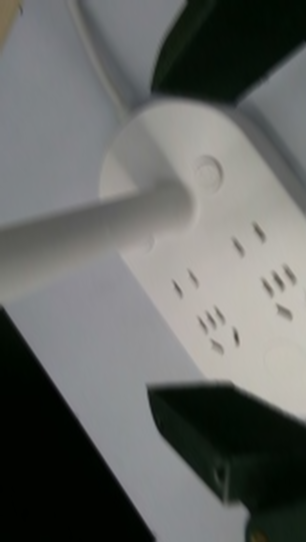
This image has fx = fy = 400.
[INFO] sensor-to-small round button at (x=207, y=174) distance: 191 millimeters
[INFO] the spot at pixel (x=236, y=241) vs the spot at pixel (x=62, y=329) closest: The spot at pixel (x=236, y=241)
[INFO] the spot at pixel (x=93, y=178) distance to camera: 271 millimeters
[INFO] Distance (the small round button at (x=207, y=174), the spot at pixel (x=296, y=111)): 52 millimeters
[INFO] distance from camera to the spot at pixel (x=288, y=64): 188 millimeters
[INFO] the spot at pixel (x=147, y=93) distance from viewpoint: 230 millimeters
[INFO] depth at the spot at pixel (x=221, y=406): 83 millimeters
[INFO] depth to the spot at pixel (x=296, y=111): 192 millimeters
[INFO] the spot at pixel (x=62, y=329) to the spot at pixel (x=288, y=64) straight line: 252 millimeters
